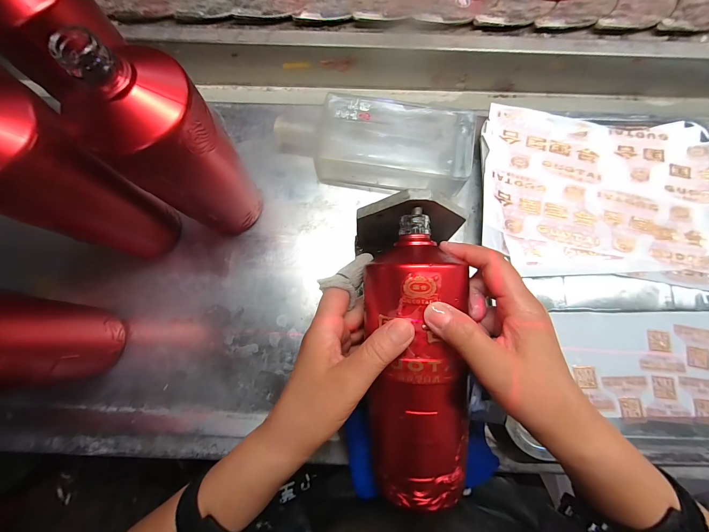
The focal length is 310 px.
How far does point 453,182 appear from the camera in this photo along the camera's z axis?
0.340m

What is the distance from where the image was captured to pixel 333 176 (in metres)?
0.365

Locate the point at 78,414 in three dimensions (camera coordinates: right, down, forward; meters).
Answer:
(-0.289, 0.155, 0.322)

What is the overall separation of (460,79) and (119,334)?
0.520 m

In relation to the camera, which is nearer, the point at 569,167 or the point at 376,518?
the point at 376,518

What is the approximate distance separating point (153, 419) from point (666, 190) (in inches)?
24.95

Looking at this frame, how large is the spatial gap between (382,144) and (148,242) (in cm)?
28.6

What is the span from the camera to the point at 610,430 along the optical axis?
0.660ft

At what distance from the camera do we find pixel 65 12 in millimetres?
244

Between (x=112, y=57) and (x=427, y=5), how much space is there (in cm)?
39.0

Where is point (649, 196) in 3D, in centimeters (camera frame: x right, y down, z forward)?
(35.1, -8.3, 36.8)

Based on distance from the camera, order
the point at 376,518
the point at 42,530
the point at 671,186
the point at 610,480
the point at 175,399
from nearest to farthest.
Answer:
1. the point at 610,480
2. the point at 376,518
3. the point at 175,399
4. the point at 671,186
5. the point at 42,530

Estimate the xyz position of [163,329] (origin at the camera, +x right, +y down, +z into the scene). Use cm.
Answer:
(-21.5, 7.1, 34.7)

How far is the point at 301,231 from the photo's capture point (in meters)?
0.369

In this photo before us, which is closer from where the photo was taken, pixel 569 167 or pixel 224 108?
pixel 569 167

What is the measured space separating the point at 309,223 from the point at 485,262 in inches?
8.43

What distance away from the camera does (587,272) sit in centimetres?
35.2

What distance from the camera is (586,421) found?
19.2 centimetres

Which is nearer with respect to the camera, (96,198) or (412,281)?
(412,281)

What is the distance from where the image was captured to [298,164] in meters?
0.386

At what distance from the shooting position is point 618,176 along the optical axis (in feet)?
1.220

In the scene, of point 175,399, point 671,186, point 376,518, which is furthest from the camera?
point 671,186

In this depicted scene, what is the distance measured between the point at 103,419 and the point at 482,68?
0.599 metres
